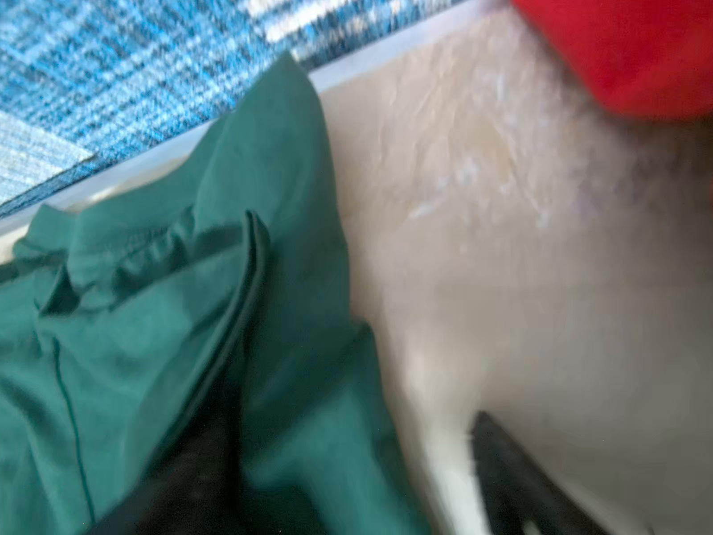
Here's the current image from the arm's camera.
the cloth at (147, 323) observed depth: 10.9 cm
d(the surface at (232, 211), the cloth at (147, 323)): 5.0 cm
the surface at (592, 220) depth (from camera): 9.6 cm
distance from camera to the surface at (701, 362): 8.6 cm
Distance (the surface at (90, 167), the surface at (407, 272)): 22.4 cm
closest between the surface at (90, 167) and the surface at (62, 434): The surface at (62, 434)
depth to the surface at (407, 272): 11.2 cm
the surface at (232, 211) camera range: 11.1 cm
